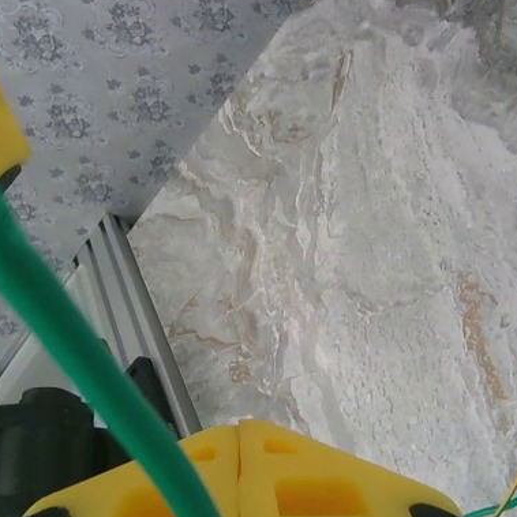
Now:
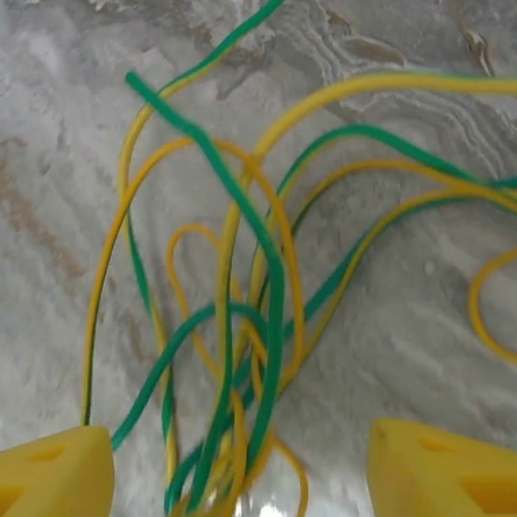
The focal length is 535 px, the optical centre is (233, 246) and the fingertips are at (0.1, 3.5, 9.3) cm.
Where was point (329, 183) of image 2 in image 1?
out of view
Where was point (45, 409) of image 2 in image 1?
[445, 457]
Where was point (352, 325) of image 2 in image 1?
out of view
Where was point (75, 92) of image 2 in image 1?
out of view
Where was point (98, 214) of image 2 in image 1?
out of view
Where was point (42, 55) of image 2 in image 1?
out of view
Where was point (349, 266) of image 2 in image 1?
out of view
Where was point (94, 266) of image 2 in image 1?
[514, 399]
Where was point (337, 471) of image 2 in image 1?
out of view
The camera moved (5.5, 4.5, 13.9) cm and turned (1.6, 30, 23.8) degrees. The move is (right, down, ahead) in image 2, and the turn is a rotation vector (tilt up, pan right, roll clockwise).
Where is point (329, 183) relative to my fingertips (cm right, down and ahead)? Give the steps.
Same point in image 1: out of view, so can't triangulate
Depth ≈ 13.7 cm
Right of the camera = (x − centre x) × depth / focal length = (329 − 233) × 13.7 / 535 = 2.5 cm
Down from the camera = (y − centre y) × depth / focal length = (183 − 246) × 13.7 / 535 = -1.6 cm
Offset = (right, down, depth) − fingertips = (2.5, -1.6, 13.7) − (0.1, 3.5, 9.3) = (2.4, -5.1, 4.4) cm
If I closed now, would that point be between the fingertips? no
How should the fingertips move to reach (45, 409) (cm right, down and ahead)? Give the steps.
Same point in image 1: (445, 457)
Lens distortion: small
Corrected for the turn = (445, 457) rotated by (-1.6, -30, -23.8) degrees = (226, 414)
Parallax in x = 226 − 45 = 181 px
Pixels from centre = 226 − 233 = -7 px
Depth = (focal length × move right − pixels from centre × move ahead) / parallax = (535 × 5.5 − (-7) × 13.9) / 181 = (2942.5 − (-97.3)) / 181 = 3039.8 / 181 = 16.8 cm
Right of the camera = (x − centre x) × depth / focal length = (45 − 233) × 16.8 / 535 = -5.9 cm
Down from the camera = (y − centre y) × depth / focal length = (409 − 246) × 16.8 / 535 = 5.1 cm
Offset = (right, down, depth) − fingertips = (-5.9, 5.1, 16.8) − (0.1, 3.5, 9.3) = (-6.0, 1.6, 7.5) cm
If I closed now, would that point be between the fingertips? no
